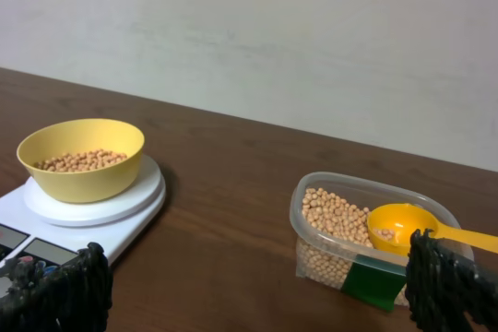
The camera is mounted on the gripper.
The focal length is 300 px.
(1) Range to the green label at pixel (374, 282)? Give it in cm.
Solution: Approximately 26.4 centimetres.
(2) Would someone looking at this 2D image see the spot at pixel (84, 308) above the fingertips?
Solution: No.
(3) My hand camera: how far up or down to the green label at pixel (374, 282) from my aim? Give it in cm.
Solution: Down by 13.4 centimetres.
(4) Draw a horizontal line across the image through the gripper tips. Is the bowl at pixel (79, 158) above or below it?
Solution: Above.
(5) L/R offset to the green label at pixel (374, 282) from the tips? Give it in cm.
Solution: Right by 10.9 centimetres.
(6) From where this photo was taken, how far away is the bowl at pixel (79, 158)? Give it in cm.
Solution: Approximately 33.8 centimetres.
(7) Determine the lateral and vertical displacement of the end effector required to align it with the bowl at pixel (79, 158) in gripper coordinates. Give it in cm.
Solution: Left by 19.6 centimetres, down by 6.3 centimetres.
